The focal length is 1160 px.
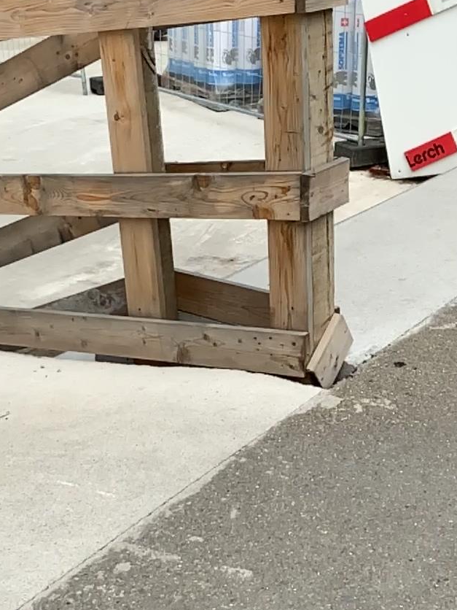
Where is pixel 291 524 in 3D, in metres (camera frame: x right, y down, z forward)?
(0.14, 0.48, 2.51)

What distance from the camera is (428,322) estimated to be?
3.52 metres

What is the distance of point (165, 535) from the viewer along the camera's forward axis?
2.49 m

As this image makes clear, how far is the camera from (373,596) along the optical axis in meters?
2.28

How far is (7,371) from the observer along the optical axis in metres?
3.56

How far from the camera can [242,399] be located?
3101 millimetres

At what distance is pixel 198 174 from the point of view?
10.4 ft

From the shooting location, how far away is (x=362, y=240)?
4.24m

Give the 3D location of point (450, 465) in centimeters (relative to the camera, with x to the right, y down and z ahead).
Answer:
(53, 38, 274)

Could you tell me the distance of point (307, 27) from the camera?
2.89 m

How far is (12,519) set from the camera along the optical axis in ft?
8.47

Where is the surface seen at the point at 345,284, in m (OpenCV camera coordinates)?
(0.39, -0.07, 3.81)
